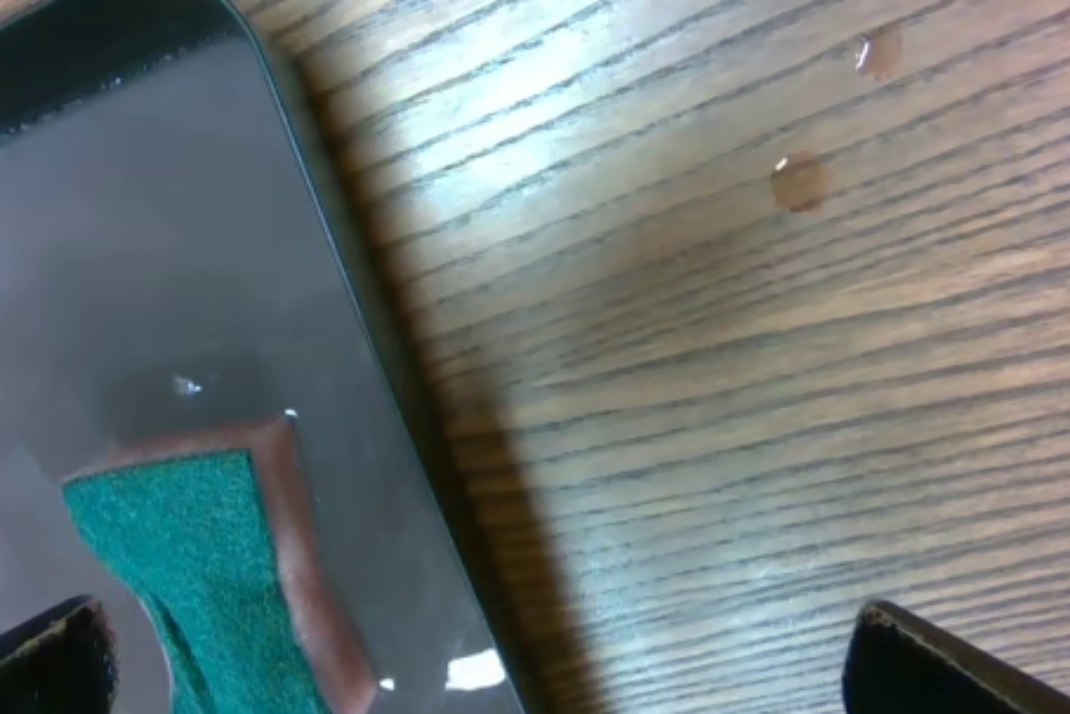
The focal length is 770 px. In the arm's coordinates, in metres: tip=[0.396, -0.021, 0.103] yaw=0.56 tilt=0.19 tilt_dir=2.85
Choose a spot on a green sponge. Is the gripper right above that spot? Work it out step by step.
Green sponge: pixel (166, 514)
Going straight down, the gripper lands at: (532, 378)
Error right in the picture ~ -0.090 m
Error up in the picture ~ -0.031 m
Picture right, in the arm's axes = (cos(yaw), sin(yaw)) = (cos(0.56), sin(0.56)) = (0.847, 0.531)
Picture up, in the arm's axes = (-sin(yaw), cos(yaw)) = (-0.531, 0.847)
Move = error right * picture right + error up * picture up = -0.090 * (0.847, 0.531) + (-0.031) * (-0.531, 0.847) = (-0.060, -0.074) m
Goal = tip + move = (0.396, -0.021) + (-0.060, -0.074) = (0.336, -0.095) m
Length of the move = sqrt((-0.060)**2 + (-0.074)**2) = 0.095 m
Lined up (within 0.02 m)? 0.095 >= 0.02, so no
